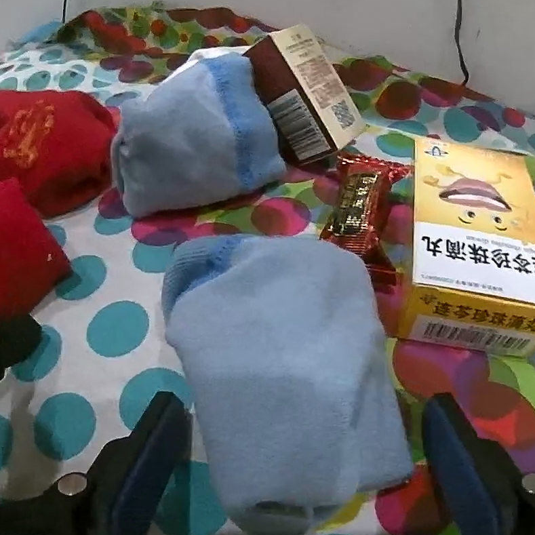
The light-blue sock at (271, 324) is approximately 4.9 centimetres in width.
The picture puts the yellow medicine box at a depth of 11.4 centimetres.
